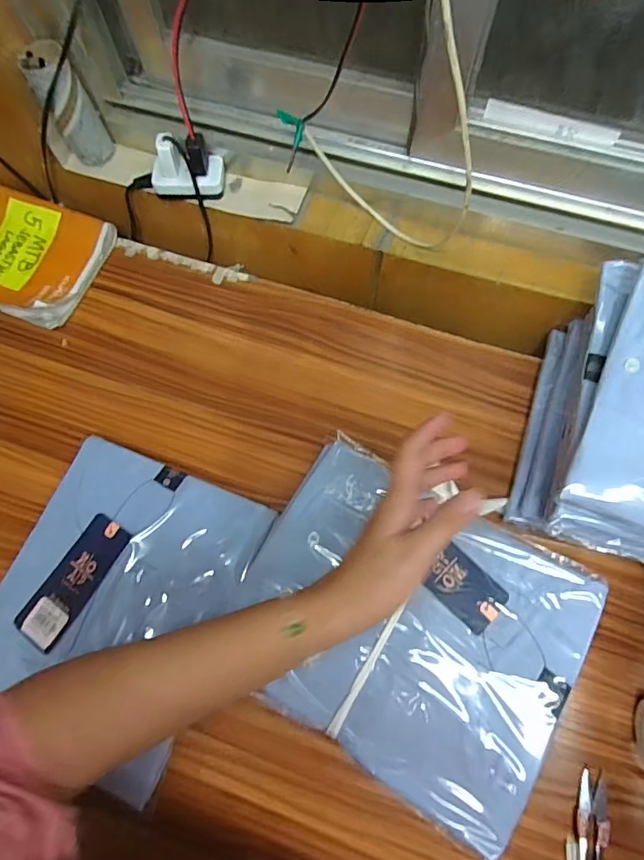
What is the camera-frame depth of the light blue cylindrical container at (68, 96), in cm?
48.5
